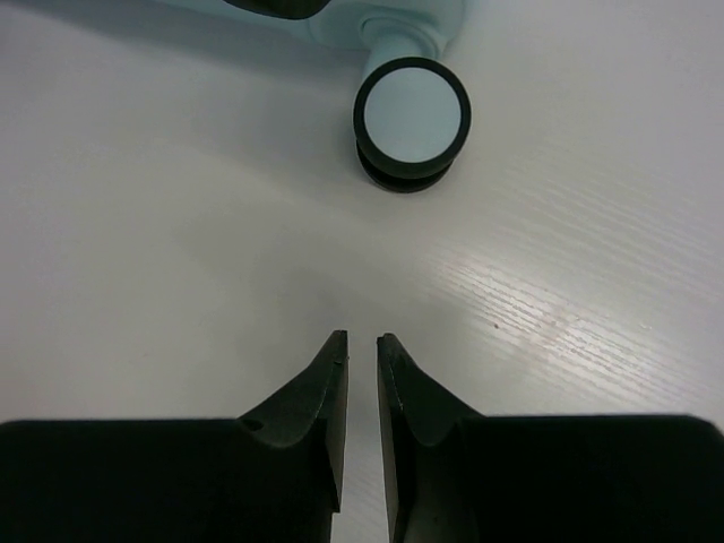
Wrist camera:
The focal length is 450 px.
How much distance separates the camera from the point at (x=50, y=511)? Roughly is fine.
About 3cm.
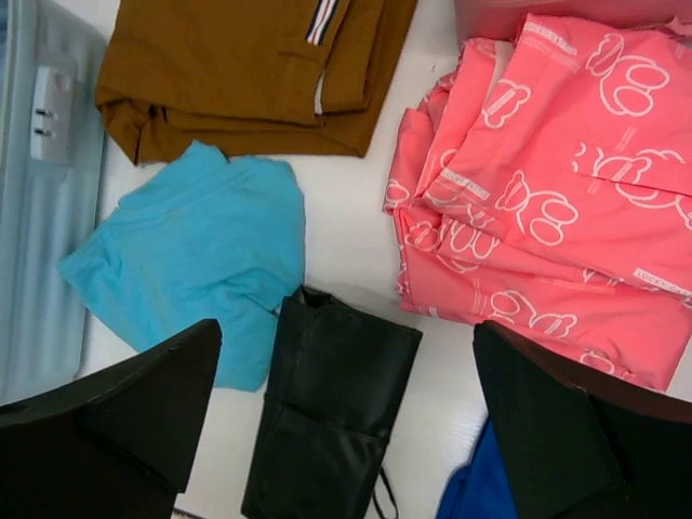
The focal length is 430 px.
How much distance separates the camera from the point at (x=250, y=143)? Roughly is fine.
About 41cm.
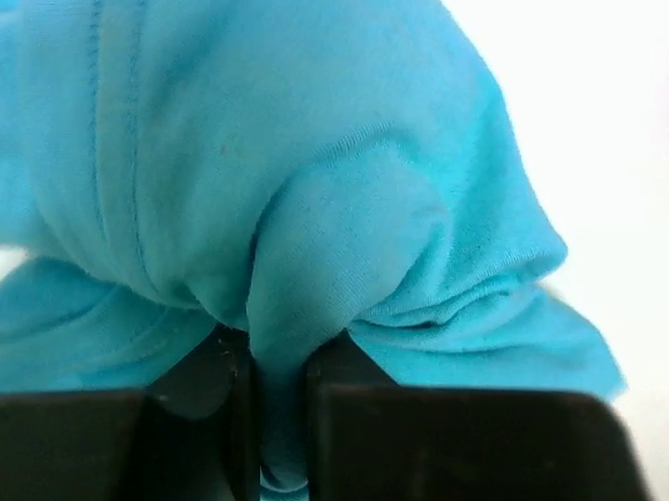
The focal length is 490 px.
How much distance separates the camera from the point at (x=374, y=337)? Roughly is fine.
About 13cm.
